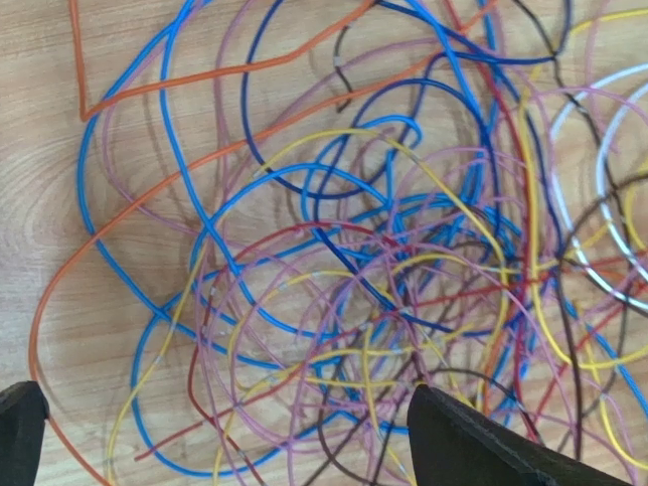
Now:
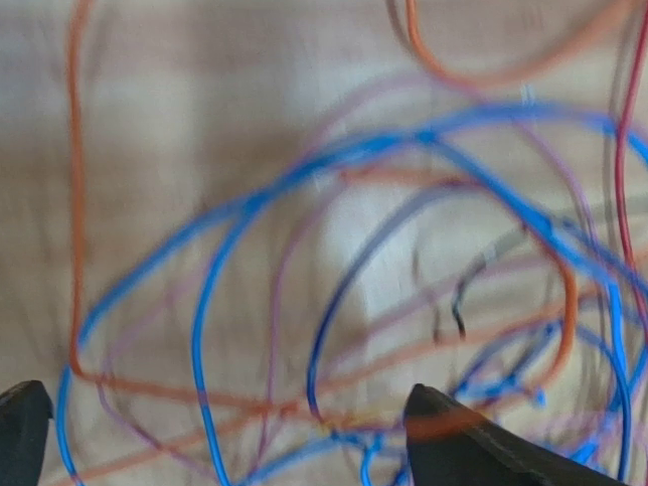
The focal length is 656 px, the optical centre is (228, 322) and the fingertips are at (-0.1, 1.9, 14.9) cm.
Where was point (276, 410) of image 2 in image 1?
[229, 148]
